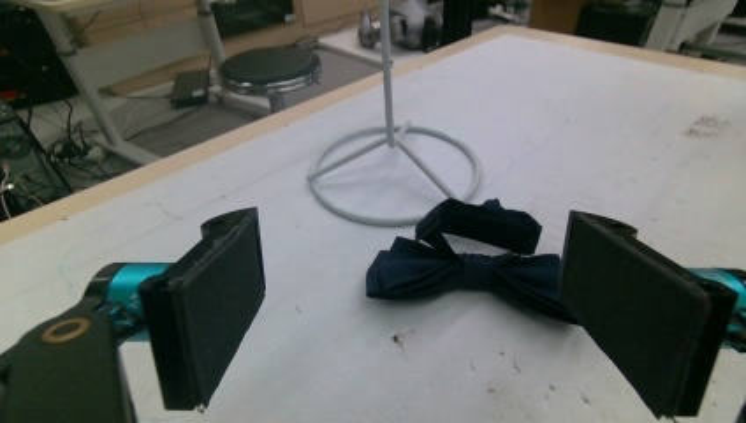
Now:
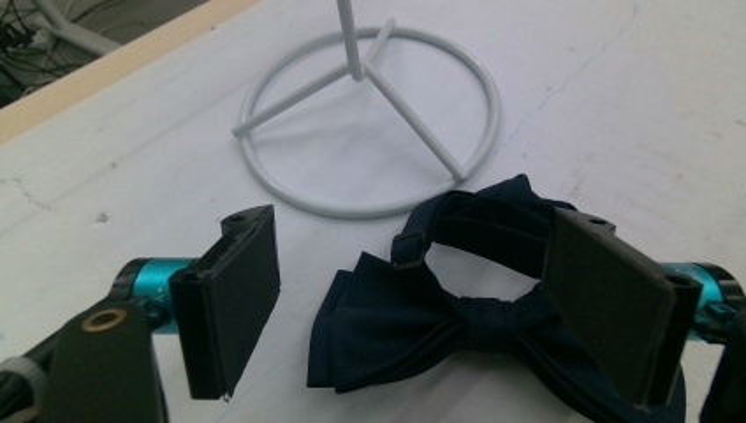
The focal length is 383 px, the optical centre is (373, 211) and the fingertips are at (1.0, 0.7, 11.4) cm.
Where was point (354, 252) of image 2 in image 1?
[390, 240]
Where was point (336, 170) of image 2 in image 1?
[376, 200]
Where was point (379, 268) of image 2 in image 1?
[407, 243]
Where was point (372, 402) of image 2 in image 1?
[404, 319]
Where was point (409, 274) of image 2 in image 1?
[427, 243]
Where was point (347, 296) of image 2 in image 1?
[387, 258]
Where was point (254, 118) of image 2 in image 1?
[320, 170]
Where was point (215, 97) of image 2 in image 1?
[292, 161]
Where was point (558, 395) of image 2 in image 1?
[527, 306]
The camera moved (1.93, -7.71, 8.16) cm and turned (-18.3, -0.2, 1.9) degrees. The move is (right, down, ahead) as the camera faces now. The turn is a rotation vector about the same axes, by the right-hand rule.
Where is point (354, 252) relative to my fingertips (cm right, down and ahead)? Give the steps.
Same point in image 1: (390, 240)
Lens distortion: small
With the camera's turn undone = (390, 240) rotated by (18.3, 0.2, -1.9) degrees = (391, 115)
Disparity in y = 115 - 252 = -137 px
Pixels from centre = 115 - 211 = -96 px
Depth = (focal length · move down - pixels from centre · move ahead) / disparity = (383 · (-7.71) - (-96) · 8.16) / (-137) = (-2952.93 - (-783.36)) / (-137) = -2169.57 / (-137) = 15.8 cm
Right of the camera = (x - centre x) · depth / focal length = (354 - 373) · 15.8 / 383 = -0.8 cm
Down from the camera = (y - centre y) · depth / focal length = (252 - 211) · 15.8 / 383 = 1.7 cm
Offset = (right, down, depth) - fingertips = (-0.8, 1.7, 15.8) - (1.0, 0.7, 11.4) = (-1.8, 1.0, 4.4) cm
Would the fingertips close on that exact spot? no
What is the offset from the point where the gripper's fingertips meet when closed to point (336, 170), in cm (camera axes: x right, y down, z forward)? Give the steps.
Same point in image 1: (376, 200)
Lens distortion: small
With the camera's turn undone = (376, 200) rotated by (18.3, 0.2, -1.9) degrees = (375, 72)
Disparity in y = 72 - 170 = -98 px
Pixels from centre = 72 - 211 = -139 px
Depth = (focal length · move down - pixels from centre · move ahead) / disparity = (383 · (-7.71) - (-139) · 8.16) / (-98) = (-2952.93 - (-1134.24)) / (-98) = -1818.69 / (-98) = 18.6 cm
Right of the camera = (x - centre x) · depth / focal length = (336 - 373) · 18.6 / 383 = -1.8 cm
Down from the camera = (y - centre y) · depth / focal length = (170 - 211) · 18.6 / 383 = -2.0 cm
Offset = (right, down, depth) - fingertips = (-1.8, -2.0, 18.6) - (1.0, 0.7, 11.4) = (-2.8, -2.7, 7.2) cm
Would the fingertips close on that exact spot? no
